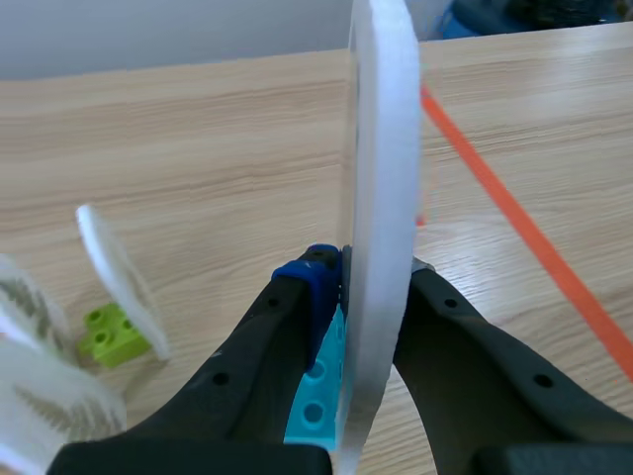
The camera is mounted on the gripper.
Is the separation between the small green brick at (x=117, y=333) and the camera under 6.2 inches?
no
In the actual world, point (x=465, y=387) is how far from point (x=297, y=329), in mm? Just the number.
51
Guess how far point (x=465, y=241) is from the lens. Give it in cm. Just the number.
30.2
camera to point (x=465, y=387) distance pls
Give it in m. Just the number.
0.100
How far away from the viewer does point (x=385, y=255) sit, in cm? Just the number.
8.2
